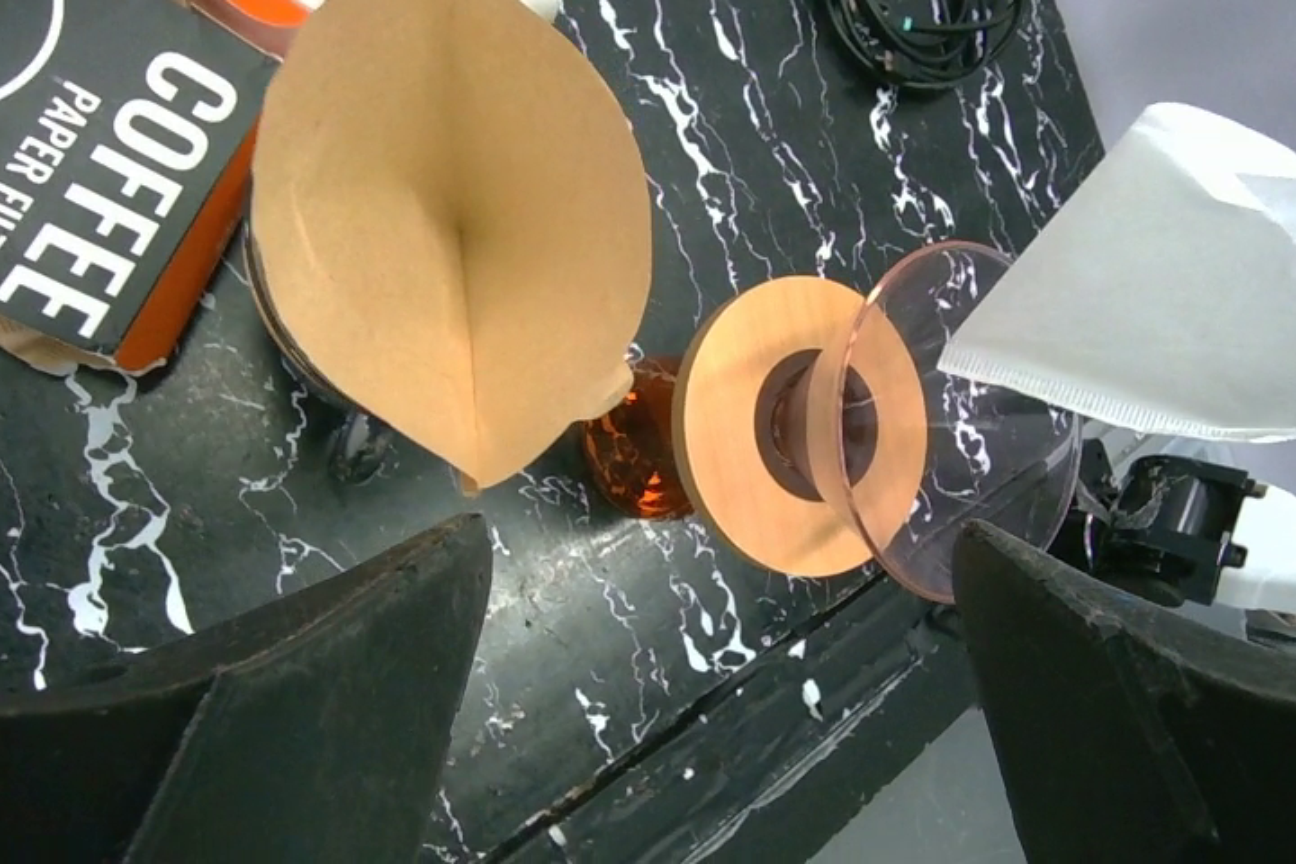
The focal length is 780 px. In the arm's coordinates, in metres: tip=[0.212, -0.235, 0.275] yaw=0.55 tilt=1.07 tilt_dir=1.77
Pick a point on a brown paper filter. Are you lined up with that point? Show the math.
Brown paper filter: pixel (450, 197)
Going straight down, the gripper lands at: (435, 518)
Gap right in the image ≈ -0.025 m
Gap up in the image ≈ 0.106 m
Image right, in the arm's axes = (cos(yaw), sin(yaw)) = (cos(0.55), sin(0.55)) = (0.853, 0.523)
Image up, in the arm's axes = (-sin(yaw), cos(yaw)) = (-0.523, 0.853)
Move = gap right × image right + gap up × image up = -0.025 × (0.853, 0.523) + 0.106 × (-0.523, 0.853) = (-0.077, 0.077) m
Target = tip + move = (0.212, -0.235) + (-0.077, 0.077) = (0.135, -0.158) m
Distance to move = √((-0.077)² + 0.077²) = 0.109 m
Lined up (within 0.02 m)? 0.109 ≥ 0.02, so no
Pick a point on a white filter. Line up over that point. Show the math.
White filter: pixel (1161, 323)
Going straight down, the gripper lands at: (435, 518)
Gap right in the image ≈ 0.114 m
Gap up in the image ≈ 0.050 m
Image right, in the arm's axes = (cos(yaw), sin(yaw)) = (cos(0.55), sin(0.55)) = (0.853, 0.523)
Image up, in the arm's axes = (-sin(yaw), cos(yaw)) = (-0.523, 0.853)
Move = gap right × image right + gap up × image up = 0.114 × (0.853, 0.523) + 0.050 × (-0.523, 0.853) = (0.071, 0.102) m
Target = tip + move = (0.212, -0.235) + (0.071, 0.102) = (0.283, -0.133) m
Distance to move = √(0.071² + 0.102²) = 0.124 m
Lined up before moving (within 0.02 m)? 0.124 ≥ 0.02, so no
